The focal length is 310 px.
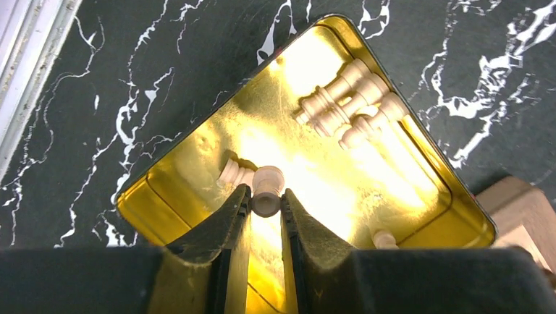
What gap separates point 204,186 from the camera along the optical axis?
0.230 m

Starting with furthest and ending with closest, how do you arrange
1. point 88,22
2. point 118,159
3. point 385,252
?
point 118,159, point 88,22, point 385,252

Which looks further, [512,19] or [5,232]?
[5,232]

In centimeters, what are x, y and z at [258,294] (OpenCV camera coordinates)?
(-1.6, 11.3, 25.8)

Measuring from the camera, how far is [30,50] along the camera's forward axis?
20.6 cm

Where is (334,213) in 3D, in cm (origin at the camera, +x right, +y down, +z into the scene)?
(4.3, 4.2, 23.8)

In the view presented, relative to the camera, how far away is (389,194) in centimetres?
23.5

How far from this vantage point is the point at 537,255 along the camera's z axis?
0.226 metres

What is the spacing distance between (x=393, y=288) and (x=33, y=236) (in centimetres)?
30.2

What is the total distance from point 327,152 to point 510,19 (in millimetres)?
146

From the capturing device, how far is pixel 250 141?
0.221m

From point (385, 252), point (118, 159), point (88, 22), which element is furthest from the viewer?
point (118, 159)

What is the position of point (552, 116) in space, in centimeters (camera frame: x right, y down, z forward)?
(19.5, -2.9, 22.4)

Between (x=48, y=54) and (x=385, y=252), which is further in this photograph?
(x=48, y=54)

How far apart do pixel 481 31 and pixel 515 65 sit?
3.5 cm

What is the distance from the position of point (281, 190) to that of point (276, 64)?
0.300 ft

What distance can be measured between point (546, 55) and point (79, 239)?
36.7 centimetres

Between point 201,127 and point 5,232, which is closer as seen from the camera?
point 201,127

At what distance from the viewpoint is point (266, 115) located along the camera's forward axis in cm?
21.6

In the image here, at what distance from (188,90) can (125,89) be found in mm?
44

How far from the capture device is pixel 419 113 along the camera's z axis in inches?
8.73

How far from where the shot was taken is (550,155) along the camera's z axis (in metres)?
0.232

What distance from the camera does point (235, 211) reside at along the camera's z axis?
0.107 metres
